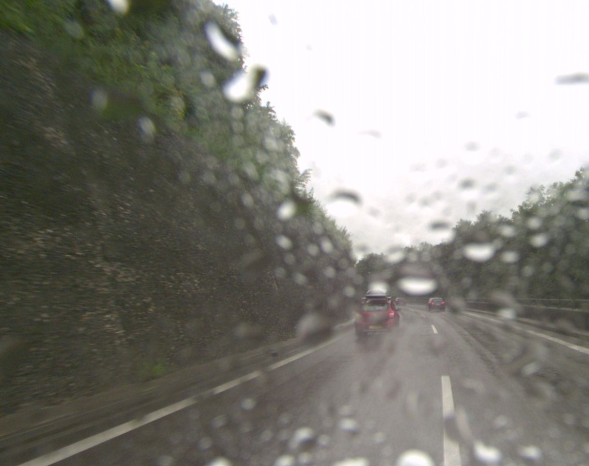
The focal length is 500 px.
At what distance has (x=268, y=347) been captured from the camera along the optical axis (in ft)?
52.2

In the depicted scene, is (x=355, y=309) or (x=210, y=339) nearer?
(x=210, y=339)

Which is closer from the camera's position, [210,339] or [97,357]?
[97,357]

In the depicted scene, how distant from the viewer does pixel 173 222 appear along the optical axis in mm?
13296

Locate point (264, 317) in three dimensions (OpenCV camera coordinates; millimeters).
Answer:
(-836, 2715, 16629)

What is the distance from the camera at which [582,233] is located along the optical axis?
109ft

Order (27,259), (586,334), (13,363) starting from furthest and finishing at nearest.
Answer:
(586,334)
(27,259)
(13,363)

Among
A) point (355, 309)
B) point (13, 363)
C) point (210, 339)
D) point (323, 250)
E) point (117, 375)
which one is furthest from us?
point (323, 250)

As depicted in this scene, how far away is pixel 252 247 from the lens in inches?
718

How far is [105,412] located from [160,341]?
125 inches

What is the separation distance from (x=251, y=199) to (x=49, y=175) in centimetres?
1087

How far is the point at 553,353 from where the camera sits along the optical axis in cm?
1134

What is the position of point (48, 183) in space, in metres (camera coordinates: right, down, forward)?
(-3.87, -0.72, 9.67)

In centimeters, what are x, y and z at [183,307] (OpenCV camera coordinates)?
(-235, 171, 1202)

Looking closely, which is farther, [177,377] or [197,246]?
[197,246]

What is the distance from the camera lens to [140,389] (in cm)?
902

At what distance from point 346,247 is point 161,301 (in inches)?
1527

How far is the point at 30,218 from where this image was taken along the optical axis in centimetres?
890

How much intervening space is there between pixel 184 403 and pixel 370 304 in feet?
38.6

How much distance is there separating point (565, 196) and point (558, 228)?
932cm

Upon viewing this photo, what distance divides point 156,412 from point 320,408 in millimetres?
2317

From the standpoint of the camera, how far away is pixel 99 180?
36.3 ft

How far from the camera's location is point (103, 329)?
9358 millimetres
